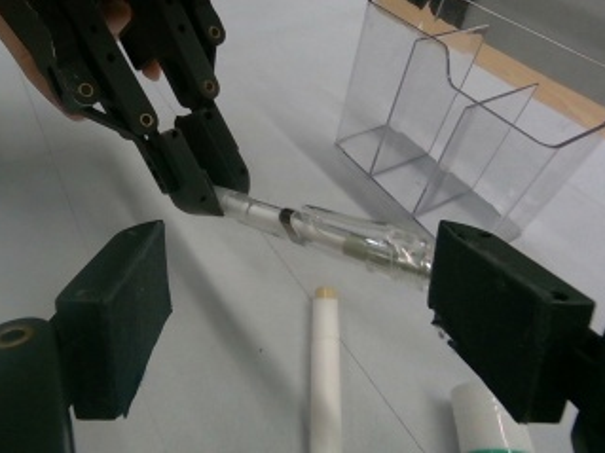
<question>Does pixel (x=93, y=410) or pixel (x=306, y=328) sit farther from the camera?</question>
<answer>pixel (x=306, y=328)</answer>
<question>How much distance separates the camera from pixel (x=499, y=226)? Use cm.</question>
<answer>22.1</answer>
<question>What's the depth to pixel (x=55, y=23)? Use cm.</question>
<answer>12.8</answer>
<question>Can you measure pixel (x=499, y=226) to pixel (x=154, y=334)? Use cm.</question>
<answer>19.1</answer>
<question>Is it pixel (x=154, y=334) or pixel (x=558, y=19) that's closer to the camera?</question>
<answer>pixel (x=154, y=334)</answer>
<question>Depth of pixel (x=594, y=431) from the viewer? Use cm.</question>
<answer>6.9</answer>
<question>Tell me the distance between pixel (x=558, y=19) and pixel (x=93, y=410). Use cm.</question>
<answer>183.0</answer>
